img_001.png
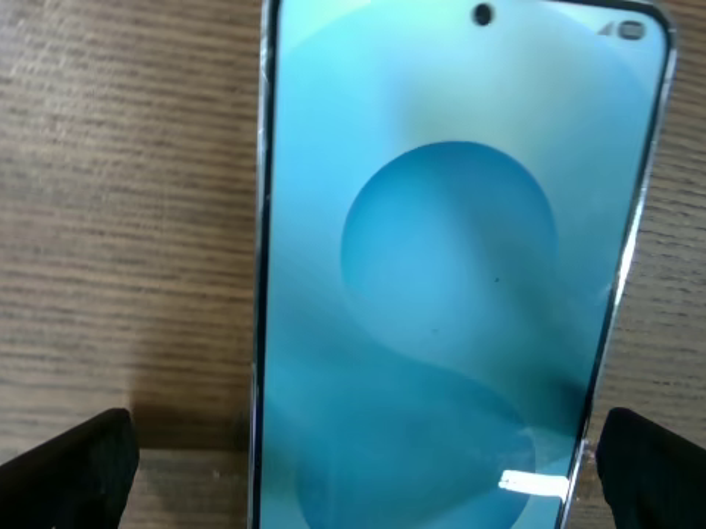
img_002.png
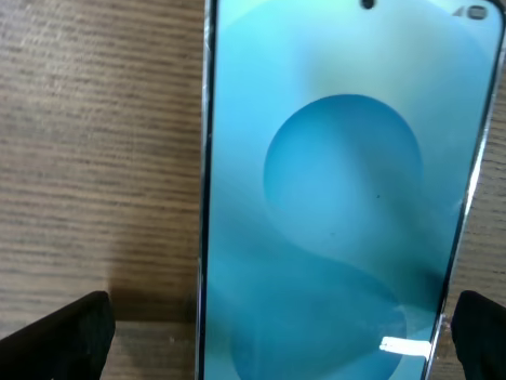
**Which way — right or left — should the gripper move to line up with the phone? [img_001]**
right

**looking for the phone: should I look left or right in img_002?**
right

